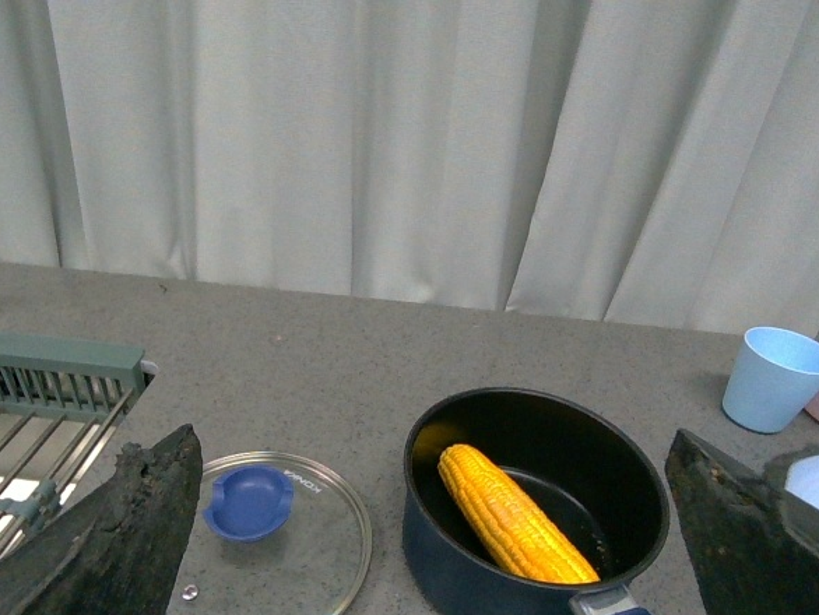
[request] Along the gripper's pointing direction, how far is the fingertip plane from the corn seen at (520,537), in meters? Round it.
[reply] roughly 0.16 meters
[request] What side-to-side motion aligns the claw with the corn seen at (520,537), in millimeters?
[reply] 79 millimeters right
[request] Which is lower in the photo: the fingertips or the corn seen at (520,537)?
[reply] the corn seen at (520,537)
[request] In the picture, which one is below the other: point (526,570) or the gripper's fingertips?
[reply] point (526,570)
